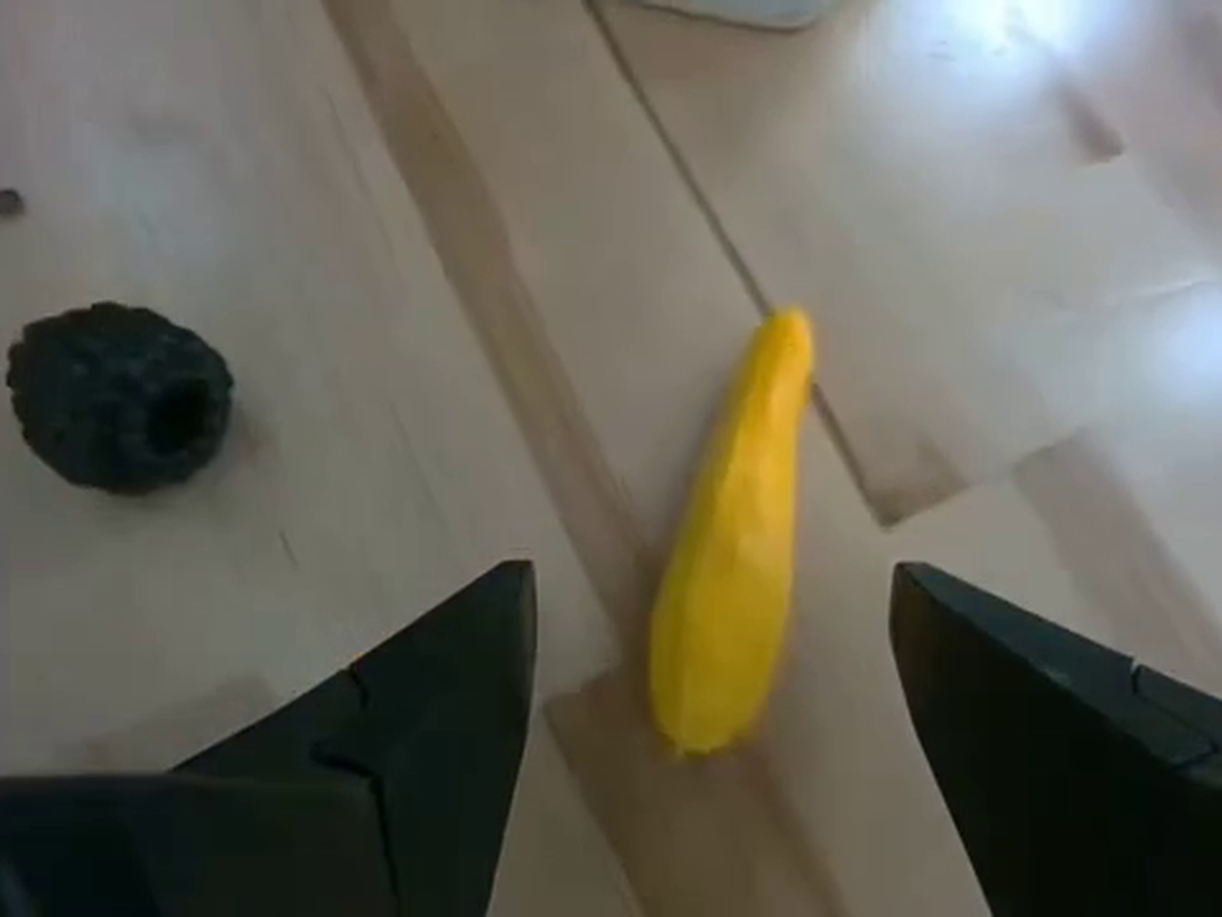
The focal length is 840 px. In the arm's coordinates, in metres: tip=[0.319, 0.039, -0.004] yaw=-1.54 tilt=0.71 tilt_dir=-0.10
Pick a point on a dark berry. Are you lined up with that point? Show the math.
Dark berry: pixel (120, 380)
Spot straight below the gripper: (739, 601)
Error right in the image ≈ -0.077 m
Error up in the image ≈ 0.023 m
Image right, in the arm's axes = (cos(yaw), sin(yaw)) = (cos(-1.54), sin(-1.54)) = (0.031, -1.000)
Image up, in the arm's axes = (-sin(yaw), cos(yaw)) = (1.000, 0.031)
Move = error right × image right + error up × image up = -0.077 × (0.031, -1.000) + 0.023 × (1.000, 0.031) = (0.021, 0.078) m
New position = tip + move = (0.319, 0.039) + (0.021, 0.078) = (0.340, 0.117) m
Distance to move = √(0.021² + 0.078²) = 0.081 m
Lined up (within 0.02 m)? 0.081 ≥ 0.02, so no
